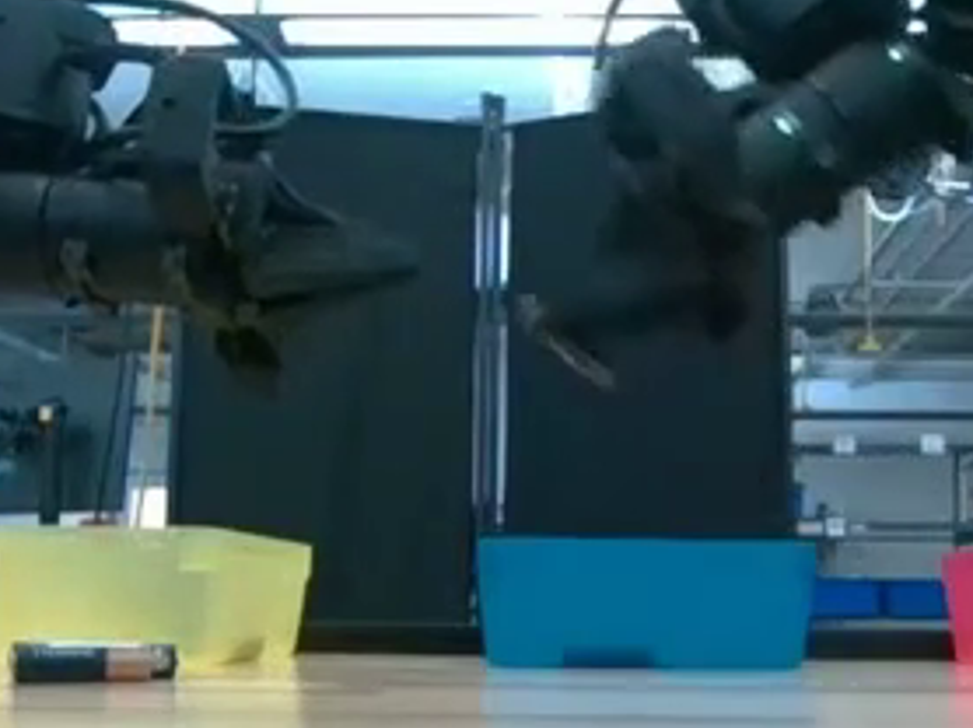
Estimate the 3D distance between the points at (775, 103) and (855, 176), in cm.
4.8
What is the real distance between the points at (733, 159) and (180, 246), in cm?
23.6
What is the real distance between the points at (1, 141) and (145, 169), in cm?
13.1
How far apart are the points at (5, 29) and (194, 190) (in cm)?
14.9
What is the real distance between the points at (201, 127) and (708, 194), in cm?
19.3
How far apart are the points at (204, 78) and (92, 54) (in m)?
0.129
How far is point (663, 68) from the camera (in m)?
0.429
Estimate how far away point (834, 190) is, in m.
0.502
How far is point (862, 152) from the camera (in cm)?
49.5
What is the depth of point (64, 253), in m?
0.481
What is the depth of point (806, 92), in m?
0.492
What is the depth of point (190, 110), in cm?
43.0
